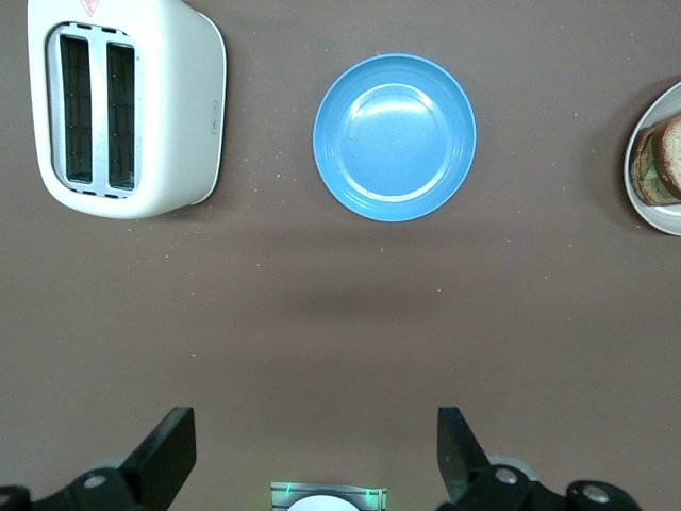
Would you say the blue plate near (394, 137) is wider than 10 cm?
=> yes
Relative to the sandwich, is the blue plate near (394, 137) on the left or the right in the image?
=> left
